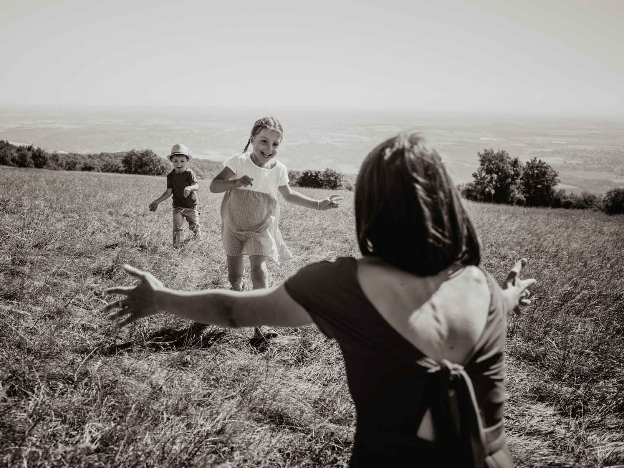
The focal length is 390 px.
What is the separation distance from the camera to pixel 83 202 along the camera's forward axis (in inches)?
363

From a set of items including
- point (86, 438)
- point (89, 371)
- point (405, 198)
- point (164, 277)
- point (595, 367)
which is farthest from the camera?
point (164, 277)

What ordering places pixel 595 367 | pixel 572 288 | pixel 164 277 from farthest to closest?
1. pixel 572 288
2. pixel 164 277
3. pixel 595 367

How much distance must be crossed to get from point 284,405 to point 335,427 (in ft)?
1.18

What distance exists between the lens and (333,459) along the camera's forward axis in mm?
2257

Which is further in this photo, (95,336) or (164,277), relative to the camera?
(164,277)

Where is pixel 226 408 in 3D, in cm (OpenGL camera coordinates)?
(-54, -110, -241)

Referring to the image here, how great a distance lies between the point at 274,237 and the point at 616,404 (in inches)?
122

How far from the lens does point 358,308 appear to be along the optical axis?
1109 millimetres

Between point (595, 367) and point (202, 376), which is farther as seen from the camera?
point (595, 367)

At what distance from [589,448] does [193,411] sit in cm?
256

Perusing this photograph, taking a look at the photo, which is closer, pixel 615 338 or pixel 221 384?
pixel 221 384

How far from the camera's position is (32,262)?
4416 mm

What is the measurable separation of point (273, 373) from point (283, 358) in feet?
0.89

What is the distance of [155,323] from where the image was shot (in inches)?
133

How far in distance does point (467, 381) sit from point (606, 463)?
7.50 ft

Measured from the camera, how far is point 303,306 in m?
1.20

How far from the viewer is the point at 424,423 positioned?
1.06 m

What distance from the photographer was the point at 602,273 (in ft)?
22.0

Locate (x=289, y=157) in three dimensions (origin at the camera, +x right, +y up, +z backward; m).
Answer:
(-4.31, 14.18, -71.96)

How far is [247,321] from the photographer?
127 centimetres

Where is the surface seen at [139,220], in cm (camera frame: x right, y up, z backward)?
(-386, 30, -847)

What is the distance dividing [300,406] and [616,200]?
68.9 metres
